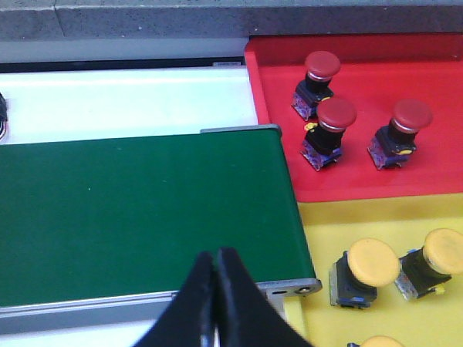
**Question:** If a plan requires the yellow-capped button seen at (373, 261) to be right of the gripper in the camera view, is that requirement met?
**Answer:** Yes

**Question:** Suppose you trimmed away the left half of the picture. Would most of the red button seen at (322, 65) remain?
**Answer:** Yes

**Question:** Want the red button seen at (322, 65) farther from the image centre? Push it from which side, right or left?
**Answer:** Left

